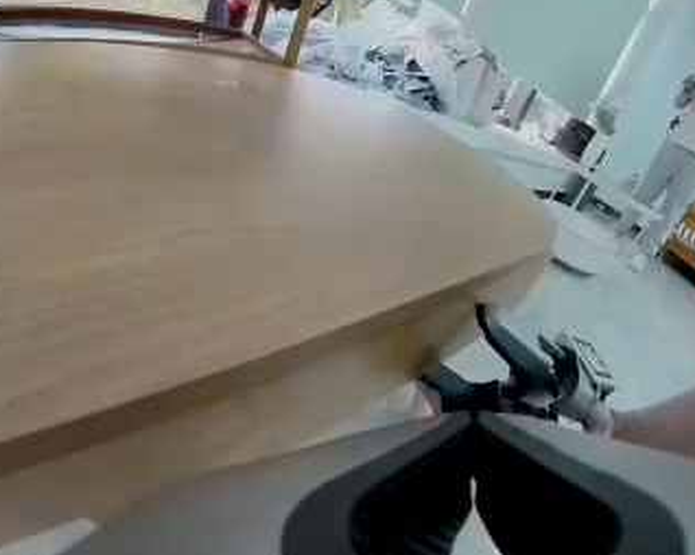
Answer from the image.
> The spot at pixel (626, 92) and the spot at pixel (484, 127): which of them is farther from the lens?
The spot at pixel (626, 92).
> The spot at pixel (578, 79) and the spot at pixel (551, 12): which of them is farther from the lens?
The spot at pixel (578, 79).
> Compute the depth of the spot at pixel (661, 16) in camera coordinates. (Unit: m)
1.23 meters.
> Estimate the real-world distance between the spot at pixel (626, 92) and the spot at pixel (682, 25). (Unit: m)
0.89 meters.
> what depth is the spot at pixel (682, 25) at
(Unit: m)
1.26 meters.
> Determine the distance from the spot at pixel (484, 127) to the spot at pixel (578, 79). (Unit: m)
1.06 meters.
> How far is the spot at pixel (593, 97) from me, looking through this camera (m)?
1.69 meters.
